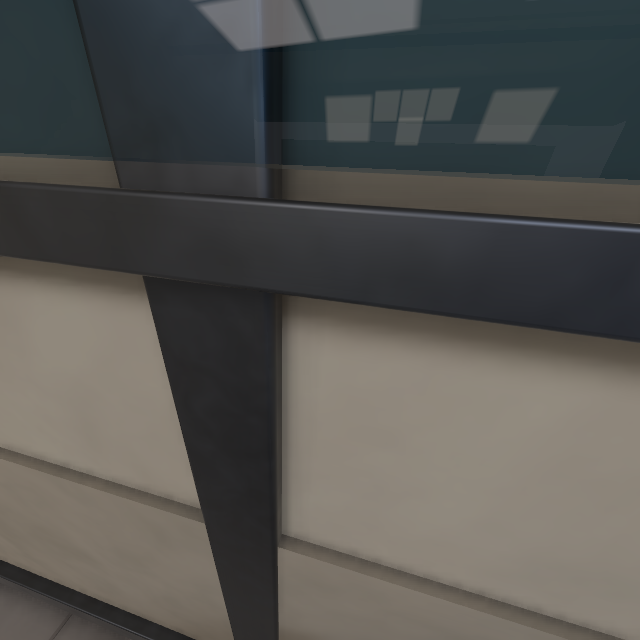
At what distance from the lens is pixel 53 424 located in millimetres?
404

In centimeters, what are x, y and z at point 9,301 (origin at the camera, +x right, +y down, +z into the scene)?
(-40.0, -2.4, 29.9)

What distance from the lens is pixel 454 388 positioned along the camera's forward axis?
21.7 cm

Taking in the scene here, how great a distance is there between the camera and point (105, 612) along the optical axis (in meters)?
0.767

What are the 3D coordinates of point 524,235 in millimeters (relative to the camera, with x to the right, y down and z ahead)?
(87, -36, 99)

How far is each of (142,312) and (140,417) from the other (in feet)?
0.606

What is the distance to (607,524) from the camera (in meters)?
0.244

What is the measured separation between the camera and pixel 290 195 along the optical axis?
0.181m

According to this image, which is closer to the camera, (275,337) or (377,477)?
(275,337)

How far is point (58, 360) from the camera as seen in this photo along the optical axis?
327mm

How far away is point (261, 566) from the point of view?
40.1 cm

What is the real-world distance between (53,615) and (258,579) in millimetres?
1070

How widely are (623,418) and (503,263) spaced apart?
22.5 cm

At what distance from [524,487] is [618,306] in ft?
0.820

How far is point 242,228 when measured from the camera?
0.401ft

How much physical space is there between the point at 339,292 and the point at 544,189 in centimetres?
15.1

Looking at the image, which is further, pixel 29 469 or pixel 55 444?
pixel 29 469

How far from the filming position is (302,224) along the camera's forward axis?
115mm

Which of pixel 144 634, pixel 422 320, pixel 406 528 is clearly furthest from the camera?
pixel 144 634

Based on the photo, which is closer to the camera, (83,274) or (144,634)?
(83,274)

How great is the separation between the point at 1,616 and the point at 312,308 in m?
1.624

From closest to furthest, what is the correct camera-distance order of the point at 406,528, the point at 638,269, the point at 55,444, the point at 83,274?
the point at 638,269 < the point at 83,274 < the point at 406,528 < the point at 55,444

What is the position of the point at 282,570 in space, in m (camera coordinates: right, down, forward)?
(-0.066, 0.439, 0.407)
